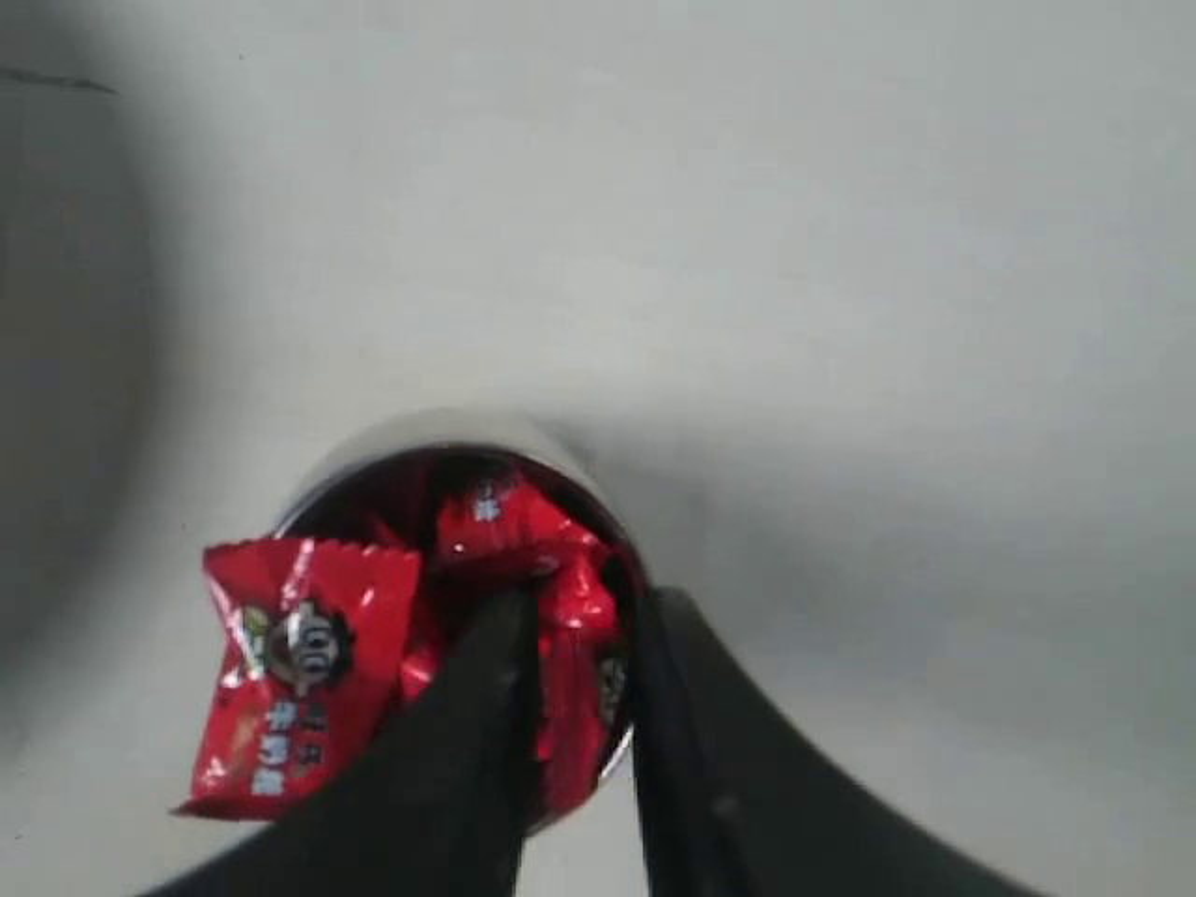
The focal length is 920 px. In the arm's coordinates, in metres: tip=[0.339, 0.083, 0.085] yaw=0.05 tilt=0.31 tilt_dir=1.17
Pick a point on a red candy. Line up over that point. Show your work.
Red candy: pixel (313, 612)
Going straight down, the gripper lands at: (566, 597)
Gap right in the picture ≈ -0.038 m
Gap up in the picture ≈ 0.002 m
Picture right, in the arm's axes = (cos(yaw), sin(yaw)) = (cos(0.05), sin(0.05)) = (0.999, 0.050)
Picture up, in the arm's axes = (-sin(yaw), cos(yaw)) = (-0.050, 0.999)
Move = gap right × picture right + gap up × picture up = -0.038 × (0.999, 0.050) + 0.002 × (-0.050, 0.999) = (-0.038, 0.000) m
New position = tip + move = (0.339, 0.083) + (-0.038, 0.000) = (0.301, 0.083) m
Distance to move = √((-0.038)² + 0.000²) = 0.038 m
Lined up already (within 0.02 m)? 0.038 ≥ 0.02, so no
